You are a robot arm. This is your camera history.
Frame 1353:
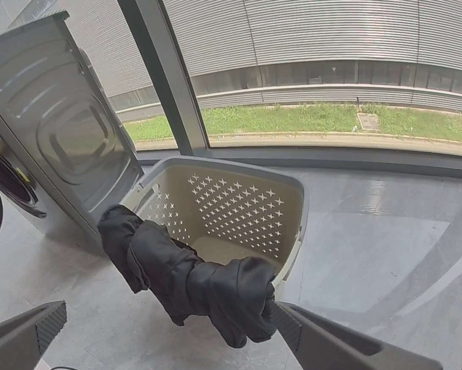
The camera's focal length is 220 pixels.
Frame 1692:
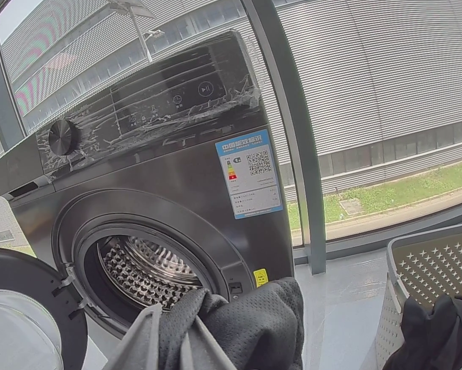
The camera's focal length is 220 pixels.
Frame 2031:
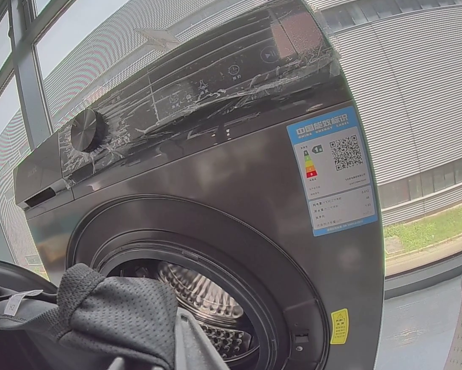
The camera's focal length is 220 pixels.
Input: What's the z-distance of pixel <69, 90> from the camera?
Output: Roughly 102.5 centimeters from the viewpoint.
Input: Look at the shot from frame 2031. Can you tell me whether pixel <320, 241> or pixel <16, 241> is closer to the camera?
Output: That would be pixel <320, 241>.
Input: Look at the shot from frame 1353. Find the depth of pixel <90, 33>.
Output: Roughly 71.1 centimeters from the viewpoint.
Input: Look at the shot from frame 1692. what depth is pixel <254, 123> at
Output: I'd estimate 27.0 centimeters.
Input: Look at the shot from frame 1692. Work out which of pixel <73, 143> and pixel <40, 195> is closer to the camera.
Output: Closer: pixel <73, 143>
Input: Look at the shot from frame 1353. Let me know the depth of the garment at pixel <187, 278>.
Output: Depth: 33.2 centimeters.
